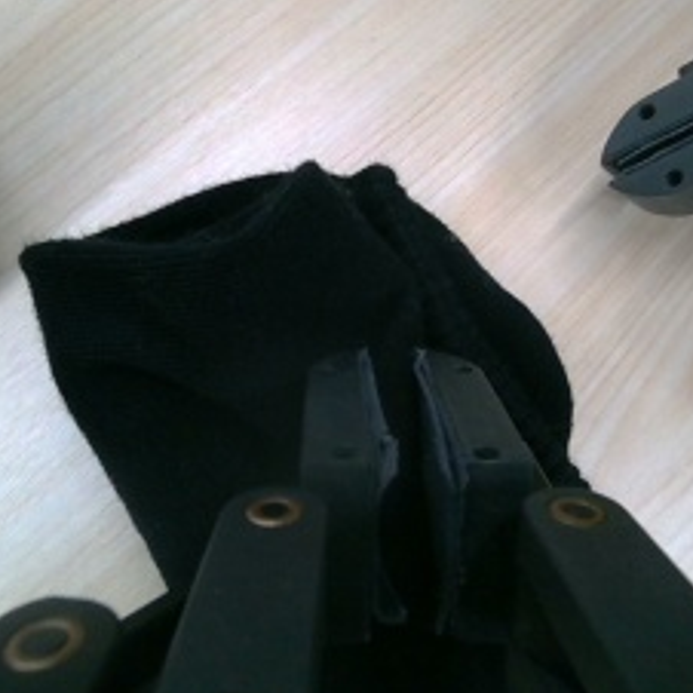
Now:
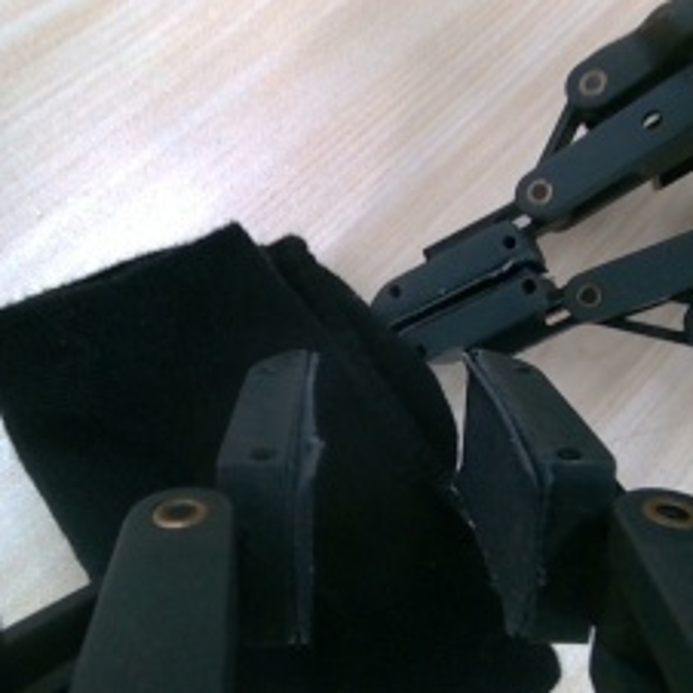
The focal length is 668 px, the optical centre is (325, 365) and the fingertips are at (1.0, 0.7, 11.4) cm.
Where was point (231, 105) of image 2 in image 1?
[384, 2]
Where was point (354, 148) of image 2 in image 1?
[519, 49]
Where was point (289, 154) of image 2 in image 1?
[448, 55]
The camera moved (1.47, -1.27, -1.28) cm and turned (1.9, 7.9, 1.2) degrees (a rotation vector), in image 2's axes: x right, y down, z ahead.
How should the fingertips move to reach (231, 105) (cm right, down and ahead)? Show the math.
In image 1: (384, 2)
Lens distortion: small
With the camera's turn undone = (384, 2) rotated by (-1.9, -7.9, -1.2) degrees = (284, 31)
Disparity in y = 31 - 105 = -74 px
Pixels from centre = 31 - 365 = -334 px
Depth = (focal length * move down - pixels from centre * move ahead) / disparity = (668 * (-1.27) - (-334) * (-1.28)) / (-74) = (-848.36 - 427.52) / (-74) = -1275.88 / (-74) = 17.2 cm
Right of the camera = (x - centre x) * depth / focal length = (231 - 325) * 17.2 / 668 = -2.4 cm
Down from the camera = (y - centre y) * depth / focal length = (105 - 365) * 17.2 / 668 = -6.7 cm
Offset = (right, down, depth) - fingertips = (-2.4, -6.7, 17.2) - (1.0, 0.7, 11.4) = (-3.4, -7.4, 5.8) cm
Is that point where the fingertips would close? no
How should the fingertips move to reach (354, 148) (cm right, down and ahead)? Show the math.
In image 1: (519, 49)
Lens distortion: small
With the camera's turn undone = (519, 49) rotated by (-1.9, -7.9, -1.2) degrees = (414, 81)
Disparity in y = 81 - 148 = -67 px
Pixels from centre = 81 - 365 = -284 px
Depth = (focal length * move down - pixels from centre * move ahead) / disparity = (668 * (-1.27) - (-284) * (-1.28)) / (-67) = (-848.36 - 363.52) / (-67) = -1211.88 / (-67) = 18.1 cm
Right of the camera = (x - centre x) * depth / focal length = (354 - 325) * 18.1 / 668 = 0.8 cm
Down from the camera = (y - centre y) * depth / focal length = (148 - 365) * 18.1 / 668 = -5.9 cm
Offset = (right, down, depth) - fingertips = (0.8, -5.9, 18.1) - (1.0, 0.7, 11.4) = (-0.2, -6.6, 6.7) cm
Is that point where the fingertips would close? no
